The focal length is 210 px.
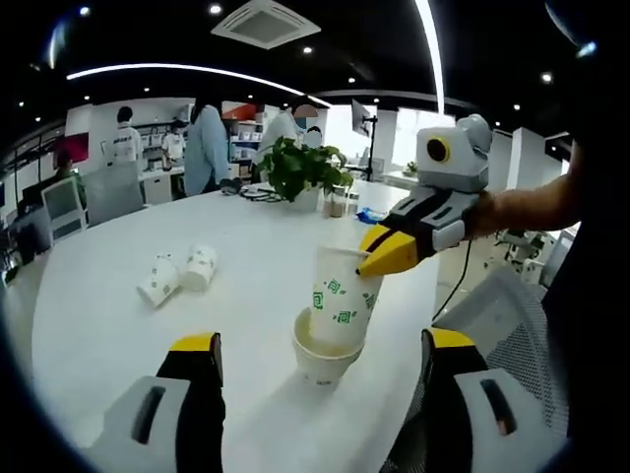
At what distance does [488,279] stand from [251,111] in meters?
6.65

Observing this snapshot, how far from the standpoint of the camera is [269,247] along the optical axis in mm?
552

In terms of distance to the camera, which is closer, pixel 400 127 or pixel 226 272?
pixel 226 272

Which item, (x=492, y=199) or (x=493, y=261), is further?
(x=493, y=261)

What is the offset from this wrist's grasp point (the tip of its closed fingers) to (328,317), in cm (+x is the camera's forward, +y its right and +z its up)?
(5.1, 1.0, -2.2)

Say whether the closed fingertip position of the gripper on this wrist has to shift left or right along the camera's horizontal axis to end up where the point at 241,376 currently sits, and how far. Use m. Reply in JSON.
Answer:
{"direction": "left", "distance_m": 0.100}

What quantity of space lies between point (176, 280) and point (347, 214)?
0.72 meters

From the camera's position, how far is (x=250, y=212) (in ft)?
2.65

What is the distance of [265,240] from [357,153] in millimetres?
5478

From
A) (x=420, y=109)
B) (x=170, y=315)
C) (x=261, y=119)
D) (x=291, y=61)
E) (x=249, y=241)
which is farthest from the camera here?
(x=261, y=119)

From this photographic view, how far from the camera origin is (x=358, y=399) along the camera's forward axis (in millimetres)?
198

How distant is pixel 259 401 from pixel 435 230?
0.27 metres

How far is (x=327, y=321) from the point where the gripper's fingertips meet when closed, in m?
0.06

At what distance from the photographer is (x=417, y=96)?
3763mm

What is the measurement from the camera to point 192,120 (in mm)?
1133

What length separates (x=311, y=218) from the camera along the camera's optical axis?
0.81 m

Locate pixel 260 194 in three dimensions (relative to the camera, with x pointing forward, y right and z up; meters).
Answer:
(1.077, -0.322, 0.223)

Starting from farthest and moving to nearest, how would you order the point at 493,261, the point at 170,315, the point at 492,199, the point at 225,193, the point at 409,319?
the point at 493,261, the point at 225,193, the point at 409,319, the point at 170,315, the point at 492,199

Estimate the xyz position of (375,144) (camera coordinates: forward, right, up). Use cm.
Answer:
(544.0, 159.7, 263.5)

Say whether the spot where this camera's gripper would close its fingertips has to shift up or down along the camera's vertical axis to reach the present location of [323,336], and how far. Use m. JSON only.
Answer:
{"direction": "down", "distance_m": 0.044}

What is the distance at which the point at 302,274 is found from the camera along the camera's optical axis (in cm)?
45.5

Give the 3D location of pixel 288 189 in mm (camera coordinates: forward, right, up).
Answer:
(803, -123, 183)

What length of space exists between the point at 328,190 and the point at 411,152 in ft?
16.93

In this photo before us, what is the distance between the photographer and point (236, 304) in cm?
34.1

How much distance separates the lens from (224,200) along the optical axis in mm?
951

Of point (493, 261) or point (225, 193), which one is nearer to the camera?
point (225, 193)

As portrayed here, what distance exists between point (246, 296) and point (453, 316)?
381 mm
